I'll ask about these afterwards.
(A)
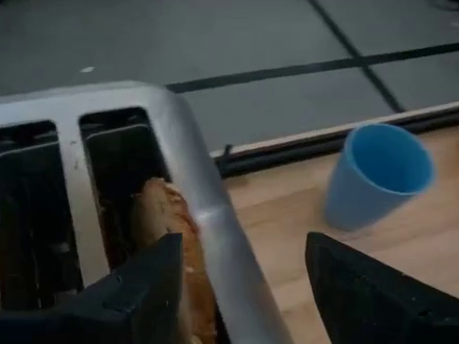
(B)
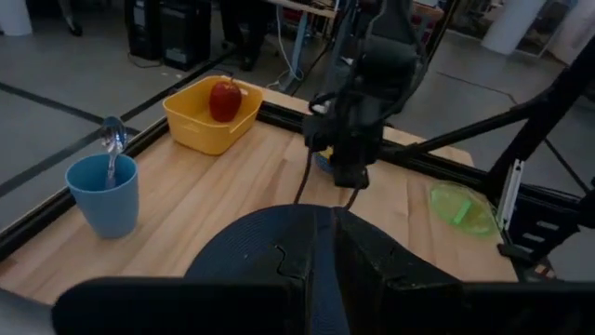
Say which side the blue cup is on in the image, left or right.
left
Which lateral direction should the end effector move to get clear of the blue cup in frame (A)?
left
